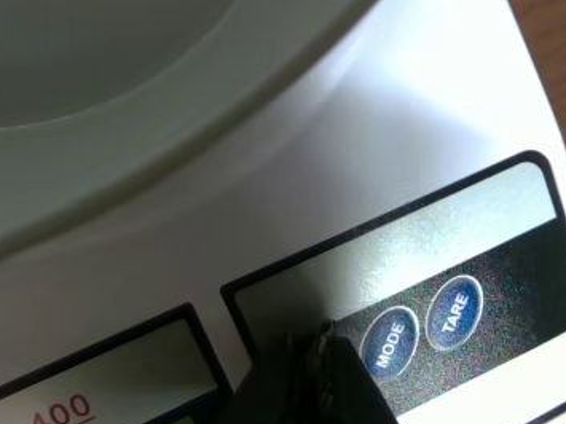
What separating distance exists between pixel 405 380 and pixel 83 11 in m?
0.091

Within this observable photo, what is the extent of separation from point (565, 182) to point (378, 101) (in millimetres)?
42

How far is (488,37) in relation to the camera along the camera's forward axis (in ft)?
0.318

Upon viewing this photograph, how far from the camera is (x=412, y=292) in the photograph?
0.100 m

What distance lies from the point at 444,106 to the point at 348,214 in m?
0.028

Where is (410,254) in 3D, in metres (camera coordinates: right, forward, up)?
(0.025, 0.099, -0.008)

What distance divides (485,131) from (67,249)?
0.261 feet

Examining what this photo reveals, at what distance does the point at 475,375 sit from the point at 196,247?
2.42 inches

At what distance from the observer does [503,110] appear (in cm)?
9.8

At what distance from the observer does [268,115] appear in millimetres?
92

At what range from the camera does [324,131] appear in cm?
9.4

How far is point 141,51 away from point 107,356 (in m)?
0.055

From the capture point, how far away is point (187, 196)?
9.2 centimetres

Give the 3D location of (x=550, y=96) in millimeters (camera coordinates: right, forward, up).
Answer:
(66, 122, 28)

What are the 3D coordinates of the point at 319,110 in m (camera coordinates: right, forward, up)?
(0.007, 0.094, 0.019)

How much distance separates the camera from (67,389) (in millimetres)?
94

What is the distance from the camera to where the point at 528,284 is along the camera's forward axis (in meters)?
0.103

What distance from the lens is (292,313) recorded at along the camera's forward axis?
9.7cm
